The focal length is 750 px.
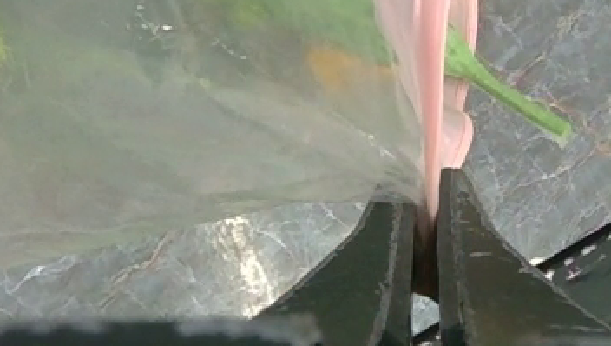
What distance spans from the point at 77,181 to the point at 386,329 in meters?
0.24

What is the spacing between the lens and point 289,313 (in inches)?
3.35

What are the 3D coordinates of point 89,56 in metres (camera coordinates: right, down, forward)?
(-0.075, -0.042, 0.281)

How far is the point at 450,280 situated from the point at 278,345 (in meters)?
0.06

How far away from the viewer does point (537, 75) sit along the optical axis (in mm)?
416

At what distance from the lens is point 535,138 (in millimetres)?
411

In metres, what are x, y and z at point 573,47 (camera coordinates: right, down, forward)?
(0.161, -0.074, 0.429)

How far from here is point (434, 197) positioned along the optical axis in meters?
0.13

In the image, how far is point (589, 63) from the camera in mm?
431

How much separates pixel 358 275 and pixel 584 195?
0.36 m

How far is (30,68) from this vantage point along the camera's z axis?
0.29 m

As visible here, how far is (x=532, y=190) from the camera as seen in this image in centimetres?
40.7

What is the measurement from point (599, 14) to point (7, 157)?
33.4 centimetres

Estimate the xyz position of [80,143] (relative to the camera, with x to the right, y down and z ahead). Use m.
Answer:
(-0.080, -0.012, 0.291)

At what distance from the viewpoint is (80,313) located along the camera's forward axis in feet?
1.05

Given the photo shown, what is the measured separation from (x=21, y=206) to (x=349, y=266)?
232 mm

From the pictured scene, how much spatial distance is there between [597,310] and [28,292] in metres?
0.29

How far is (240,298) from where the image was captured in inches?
13.57
